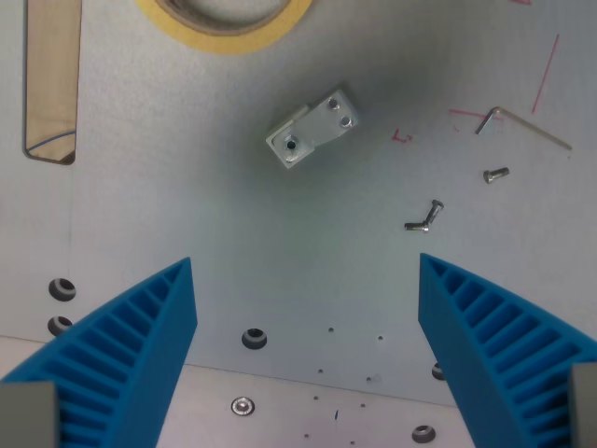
The true length of the small metal angle bracket, not its pixel size, is 4.7 cm.
The small metal angle bracket measures 2.2 cm across.
The direct distance between the Allen key at [536, 130] and the small metal angle bracket at [312, 128] works out to 12.0 cm.
The grey metal plate lies at roughly 32.0 cm from the camera.
